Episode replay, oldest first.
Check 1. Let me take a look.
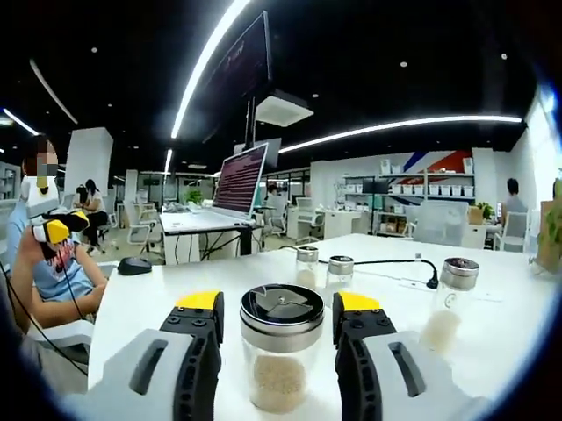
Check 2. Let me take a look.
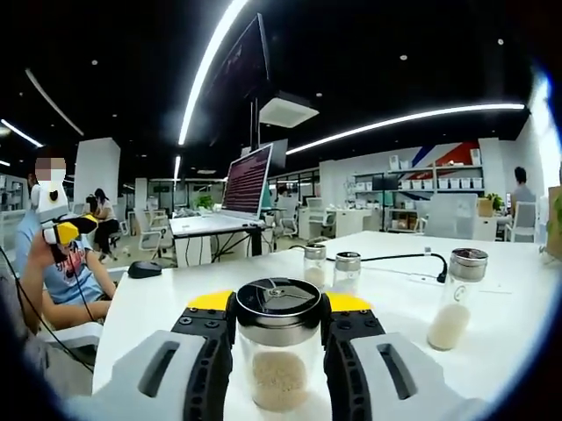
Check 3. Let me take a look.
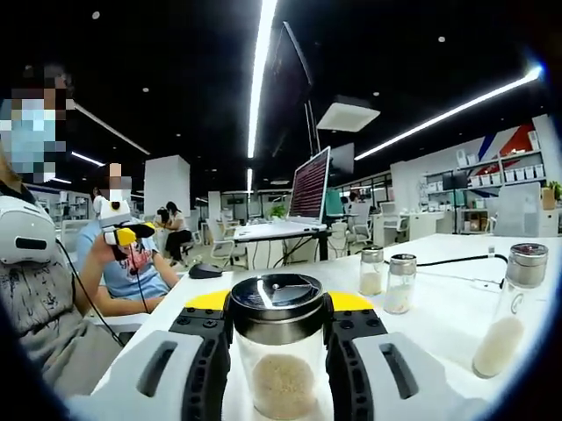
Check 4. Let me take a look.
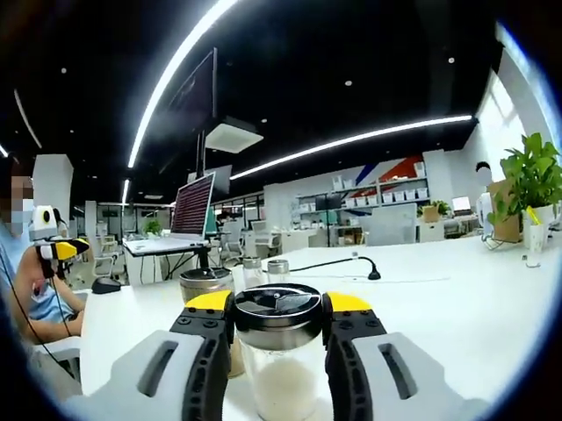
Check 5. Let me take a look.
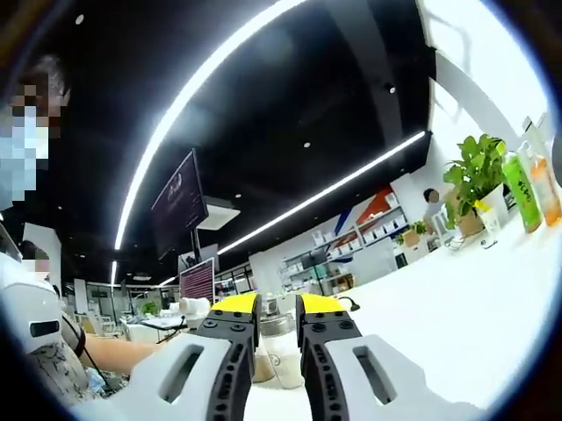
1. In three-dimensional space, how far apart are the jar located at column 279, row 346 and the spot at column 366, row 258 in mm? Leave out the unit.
1491
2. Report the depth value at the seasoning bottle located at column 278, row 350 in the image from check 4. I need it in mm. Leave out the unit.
82
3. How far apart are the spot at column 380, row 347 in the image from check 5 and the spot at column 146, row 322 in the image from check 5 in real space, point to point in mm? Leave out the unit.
865
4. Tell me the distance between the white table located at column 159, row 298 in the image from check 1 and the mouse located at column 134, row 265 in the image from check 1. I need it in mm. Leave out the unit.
153
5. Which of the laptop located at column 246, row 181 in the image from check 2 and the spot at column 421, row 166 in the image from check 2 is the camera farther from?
spot at column 421, row 166 in the image from check 2
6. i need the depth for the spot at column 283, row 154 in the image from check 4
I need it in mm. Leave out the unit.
4340
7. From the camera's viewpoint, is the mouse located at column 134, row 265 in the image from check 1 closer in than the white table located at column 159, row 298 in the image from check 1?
no
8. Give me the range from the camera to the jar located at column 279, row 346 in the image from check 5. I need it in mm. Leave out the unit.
202
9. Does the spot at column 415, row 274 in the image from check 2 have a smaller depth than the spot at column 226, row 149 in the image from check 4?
yes
